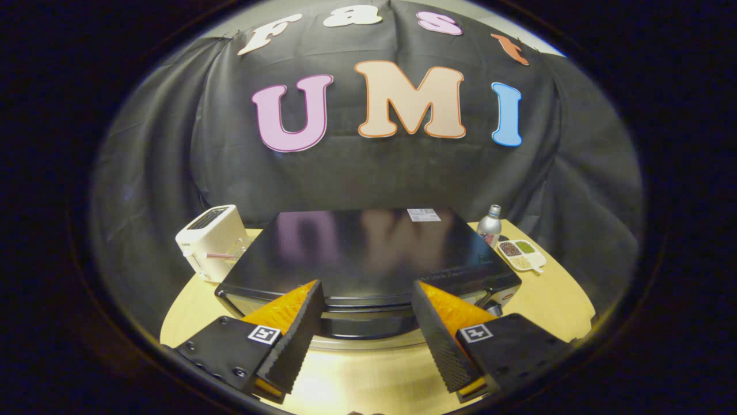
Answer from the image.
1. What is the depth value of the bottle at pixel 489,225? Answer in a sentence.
The distance between the lens and the bottle at pixel 489,225 is 39.3 centimeters.
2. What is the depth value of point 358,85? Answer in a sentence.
The distance between the lens and point 358,85 is 43.7 centimeters.
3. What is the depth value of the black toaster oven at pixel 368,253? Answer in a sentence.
The distance between the lens and the black toaster oven at pixel 368,253 is 20.7 centimeters.
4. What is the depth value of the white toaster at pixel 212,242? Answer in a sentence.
The distance between the lens and the white toaster at pixel 212,242 is 30.3 centimeters.
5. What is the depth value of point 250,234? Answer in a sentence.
The distance between the lens and point 250,234 is 61.9 centimeters.
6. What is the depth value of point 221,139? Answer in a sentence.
The distance between the lens and point 221,139 is 49.0 centimeters.
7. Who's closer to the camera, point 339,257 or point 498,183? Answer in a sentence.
Weighing point 339,257 against point 498,183 for camera distance, the nearer is point 339,257.
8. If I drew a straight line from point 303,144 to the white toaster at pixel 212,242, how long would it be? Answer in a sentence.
The direct distance between point 303,144 and the white toaster at pixel 212,242 works out to 42.8 centimeters.
